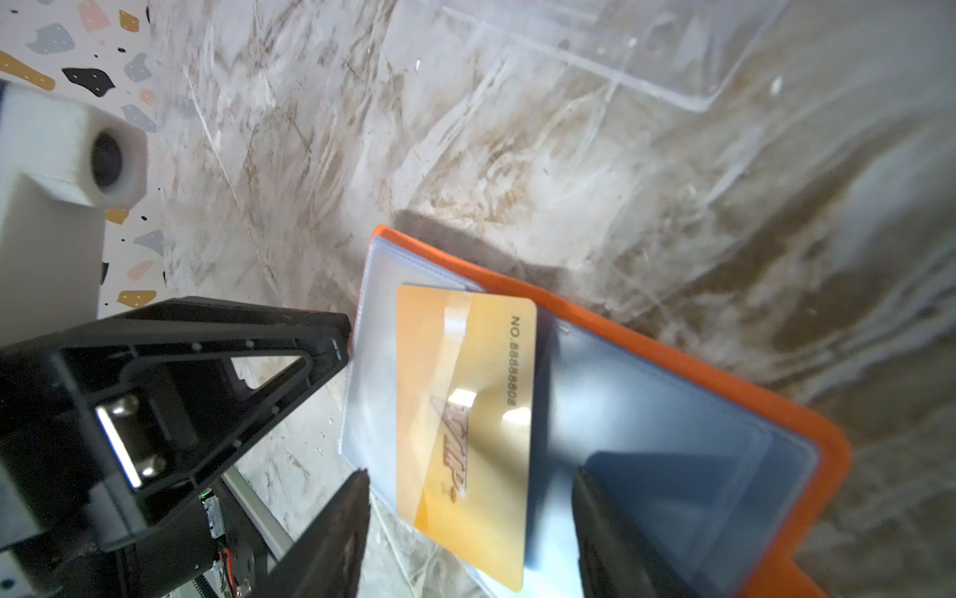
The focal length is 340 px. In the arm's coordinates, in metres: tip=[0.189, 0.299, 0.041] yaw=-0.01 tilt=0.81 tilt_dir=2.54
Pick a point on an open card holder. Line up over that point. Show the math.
Open card holder: at (672, 357)
Where the gripper would land: (494, 470)
Offset right in the image ≈ 0.045 m
Offset up in the image ≈ 0.036 m
Image right, in the arm's axes = (cos(yaw), sin(yaw)) = (cos(-0.01), sin(-0.01)) = (1.000, -0.010)
Image up, in the arm's axes = (-sin(yaw), cos(yaw)) = (0.010, 1.000)
Move = offset right * image right + offset up * image up = 0.045 * (1.000, -0.010) + 0.036 * (0.010, 1.000) = (0.045, 0.036) m
New position = tip + move = (0.189, 0.299) + (0.045, 0.036) = (0.234, 0.335) m
Distance to move = sqrt(0.045^2 + 0.036^2) = 0.058 m
Lined up to begin with (within 0.02 m)? 0.058 >= 0.02, so no
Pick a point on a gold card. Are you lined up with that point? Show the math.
Gold card: at (466, 430)
Where the gripper would land: (494, 470)
Offset right in the image ≈ -0.011 m
Offset up in the image ≈ 0.010 m
Image right, in the arm's axes = (cos(yaw), sin(yaw)) = (cos(-0.01), sin(-0.01)) = (1.000, -0.010)
Image up, in the arm's axes = (-sin(yaw), cos(yaw)) = (0.010, 1.000)
Move = offset right * image right + offset up * image up = -0.011 * (1.000, -0.010) + 0.010 * (0.010, 1.000) = (-0.011, 0.010) m
New position = tip + move = (0.189, 0.299) + (-0.011, 0.010) = (0.178, 0.309) m
Distance to move = sqrt((-0.011)^2 + 0.010^2) = 0.015 m
Lined up (within 0.02 m)? 0.015 < 0.02, so yes
